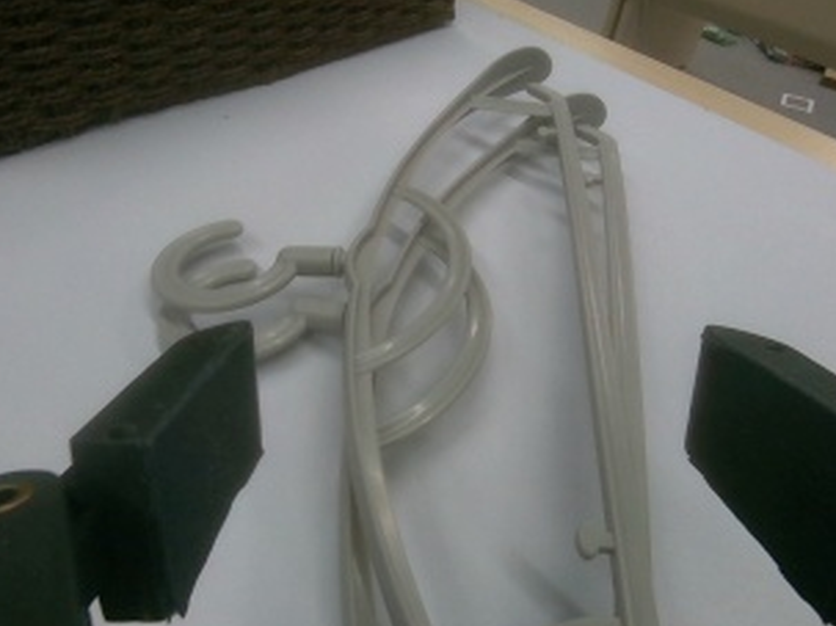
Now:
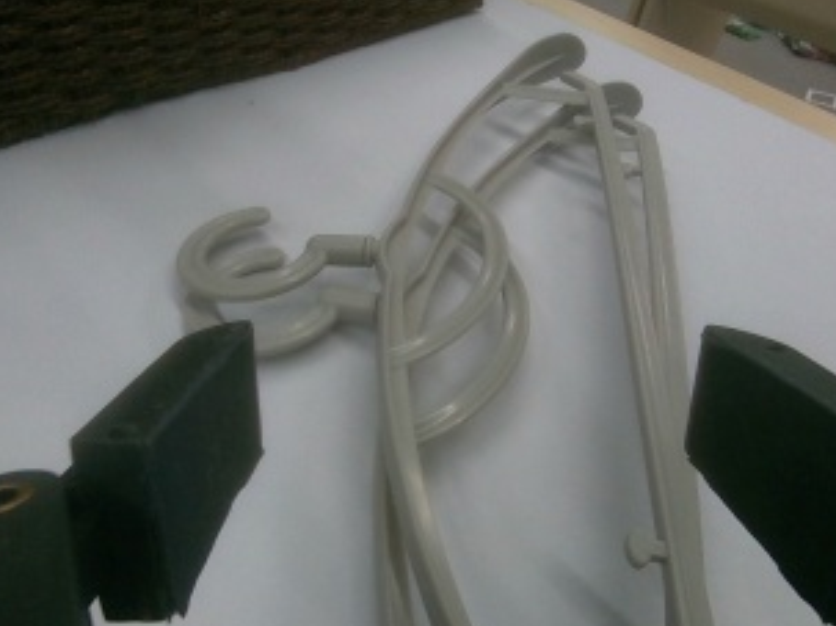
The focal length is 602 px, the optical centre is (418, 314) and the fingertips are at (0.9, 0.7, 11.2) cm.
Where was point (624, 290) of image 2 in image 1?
[582, 295]
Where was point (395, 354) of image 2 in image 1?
[360, 361]
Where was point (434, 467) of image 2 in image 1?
[398, 468]
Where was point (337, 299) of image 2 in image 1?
[307, 308]
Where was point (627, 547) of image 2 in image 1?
[577, 540]
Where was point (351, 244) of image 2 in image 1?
[320, 255]
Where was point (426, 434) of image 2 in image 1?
[390, 436]
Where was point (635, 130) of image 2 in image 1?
[598, 141]
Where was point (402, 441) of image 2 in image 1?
[365, 444]
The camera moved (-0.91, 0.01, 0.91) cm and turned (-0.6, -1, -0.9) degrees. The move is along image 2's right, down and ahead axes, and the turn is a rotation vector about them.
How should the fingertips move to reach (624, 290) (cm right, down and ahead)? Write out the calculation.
In image 1: (582, 295)
Lens distortion: small
Corrected for the turn = (582, 295) rotated by (0.6, 1, 0.9) degrees = (594, 291)
Parallax in x = 594 - 624 = -30 px
Pixels from centre = 594 - 418 = 176 px
Depth = (focal length · move right - pixels from centre · move ahead) / parallax = (602 · (-0.91) - 176 · 0.91) / (-30) = (-547.82 - 160.16) / (-30) = -707.98 / (-30) = 23.6 cm
Right of the camera = (x - centre x) · depth / focal length = (624 - 418) · 23.6 / 602 = 8.1 cm
Down from the camera = (y - centre y) · depth / focal length = (290 - 314) · 23.6 / 602 = -0.9 cm
From the fingertips = (right, down, depth) - fingertips = (8.1, -0.9, 23.6) - (0.9, 0.7, 11.2) = (7.2, -1.6, 12.4) cm
Is that point where the fingertips would close? no
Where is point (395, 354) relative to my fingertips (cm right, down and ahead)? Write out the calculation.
In image 1: (360, 361)
Lens distortion: small
Corrected for the turn = (360, 361) rotated by (0.6, 1, 0.9) degrees = (370, 354)
Parallax in x = 370 - 395 = -25 px
Pixels from centre = 370 - 418 = -48 px
Depth = (focal length · move right - pixels from centre · move ahead) / parallax = (602 · (-0.91) - (-48) · 0.91) / (-25) = (-547.82 - (-43.68)) / (-25) = -504.14 / (-25) = 20.2 cm
Right of the camera = (x - centre x) · depth / focal length = (395 - 418) · 20.2 / 602 = -0.8 cm
Down from the camera = (y - centre y) · depth / focal length = (354 - 314) · 20.2 / 602 = 1.3 cm
From the fingertips = (right, down, depth) - fingertips = (-0.8, 1.3, 20.2) - (0.9, 0.7, 11.2) = (-1.7, 0.6, 9.0) cm
Is that point where the fingertips would close? no
